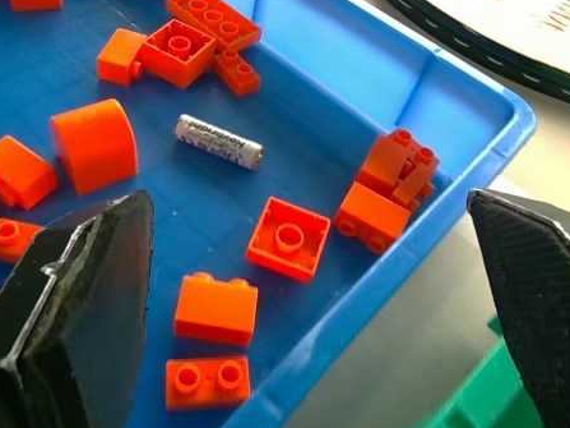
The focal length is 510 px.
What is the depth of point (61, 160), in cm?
23.6
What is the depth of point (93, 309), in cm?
6.6
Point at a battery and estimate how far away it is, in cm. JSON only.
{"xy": [218, 141], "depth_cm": 25.3}
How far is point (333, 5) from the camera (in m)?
0.277
